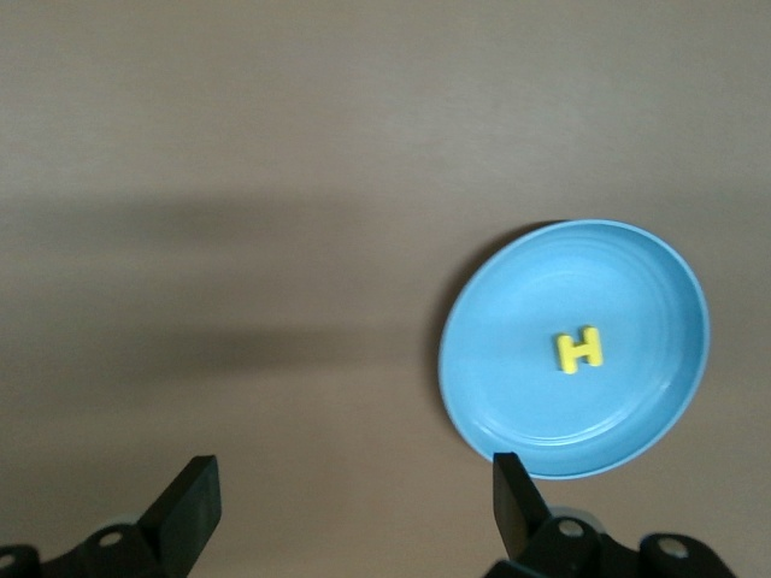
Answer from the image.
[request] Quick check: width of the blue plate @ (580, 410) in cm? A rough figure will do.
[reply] 20
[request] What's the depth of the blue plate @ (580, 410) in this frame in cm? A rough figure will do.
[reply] 36
